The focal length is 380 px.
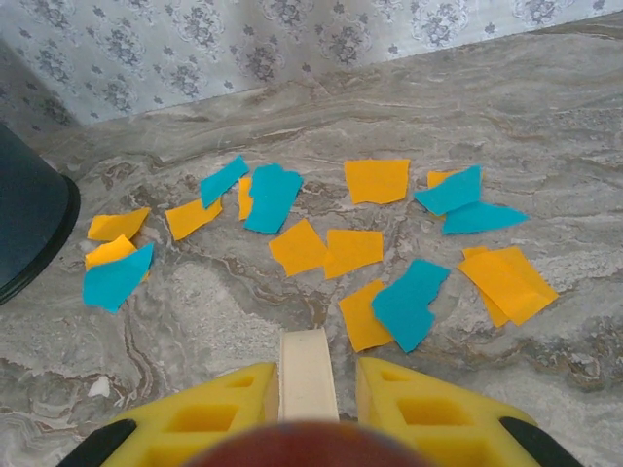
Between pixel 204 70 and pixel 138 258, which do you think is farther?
pixel 204 70

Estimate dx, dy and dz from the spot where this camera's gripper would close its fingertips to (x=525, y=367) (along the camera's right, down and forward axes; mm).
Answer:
(140, 53, 157)

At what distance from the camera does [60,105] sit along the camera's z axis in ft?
1.914

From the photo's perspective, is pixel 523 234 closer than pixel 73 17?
Yes

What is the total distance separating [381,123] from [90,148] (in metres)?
0.434

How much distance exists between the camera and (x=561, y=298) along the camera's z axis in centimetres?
27.0

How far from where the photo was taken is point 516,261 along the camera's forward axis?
0.294 metres

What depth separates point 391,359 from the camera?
0.276 meters

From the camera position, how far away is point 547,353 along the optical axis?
252mm

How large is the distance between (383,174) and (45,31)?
481mm

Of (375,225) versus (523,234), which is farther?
(375,225)

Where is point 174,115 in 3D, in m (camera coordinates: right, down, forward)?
(-0.203, -0.175, 0.557)

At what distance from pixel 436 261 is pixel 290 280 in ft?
0.412

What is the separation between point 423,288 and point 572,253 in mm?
115

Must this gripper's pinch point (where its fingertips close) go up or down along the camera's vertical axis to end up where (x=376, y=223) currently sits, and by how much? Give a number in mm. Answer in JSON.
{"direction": "up", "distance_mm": 45}

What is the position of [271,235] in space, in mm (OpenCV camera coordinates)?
(-41, 2, 375)

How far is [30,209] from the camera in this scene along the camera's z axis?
422 millimetres

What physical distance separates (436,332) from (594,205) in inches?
6.64

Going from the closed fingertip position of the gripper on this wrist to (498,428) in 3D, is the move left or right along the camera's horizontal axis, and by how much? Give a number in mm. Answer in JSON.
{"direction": "right", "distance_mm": 28}

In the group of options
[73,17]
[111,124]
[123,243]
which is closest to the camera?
[123,243]

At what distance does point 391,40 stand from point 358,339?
382 mm

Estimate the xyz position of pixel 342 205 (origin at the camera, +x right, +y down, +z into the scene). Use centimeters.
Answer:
(2.9, -2.8, 37.3)

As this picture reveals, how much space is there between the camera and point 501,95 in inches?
15.98

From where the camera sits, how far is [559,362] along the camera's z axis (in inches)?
9.72

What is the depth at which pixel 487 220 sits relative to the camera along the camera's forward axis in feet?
1.055

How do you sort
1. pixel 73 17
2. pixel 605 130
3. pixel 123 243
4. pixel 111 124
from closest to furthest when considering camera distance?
1. pixel 605 130
2. pixel 123 243
3. pixel 73 17
4. pixel 111 124

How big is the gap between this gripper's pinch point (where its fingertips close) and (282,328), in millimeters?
226
